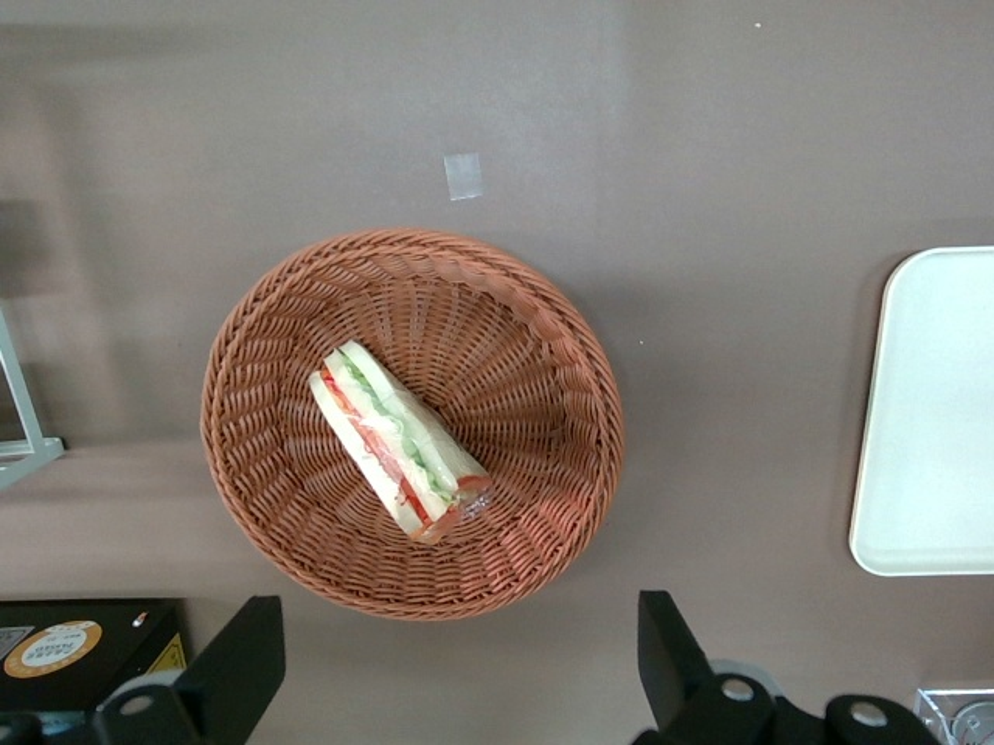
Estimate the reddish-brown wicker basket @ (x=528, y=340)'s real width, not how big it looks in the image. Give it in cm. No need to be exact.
29 cm.
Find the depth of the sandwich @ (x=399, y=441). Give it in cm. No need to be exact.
38 cm.
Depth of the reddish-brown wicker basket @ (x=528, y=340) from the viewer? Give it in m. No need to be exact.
0.44 m.
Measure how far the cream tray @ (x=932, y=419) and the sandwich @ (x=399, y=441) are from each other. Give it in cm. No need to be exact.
40 cm.
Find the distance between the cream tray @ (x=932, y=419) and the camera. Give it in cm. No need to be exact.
46 cm.
